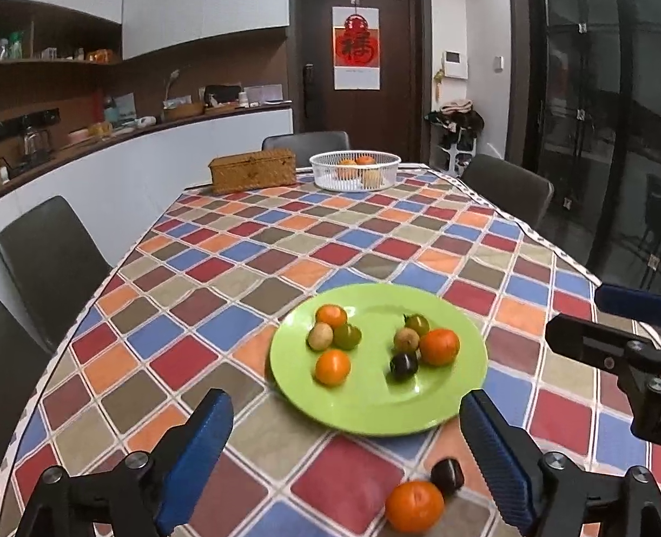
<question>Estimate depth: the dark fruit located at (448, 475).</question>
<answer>Around 19.3 cm.</answer>
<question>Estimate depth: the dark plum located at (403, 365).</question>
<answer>Around 29.2 cm.</answer>
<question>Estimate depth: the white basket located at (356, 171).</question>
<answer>Around 82.9 cm.</answer>
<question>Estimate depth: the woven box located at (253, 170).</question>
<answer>Around 93.2 cm.</answer>
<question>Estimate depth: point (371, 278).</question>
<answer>Around 47.7 cm.</answer>
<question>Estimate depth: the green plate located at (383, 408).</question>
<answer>Around 26.8 cm.</answer>
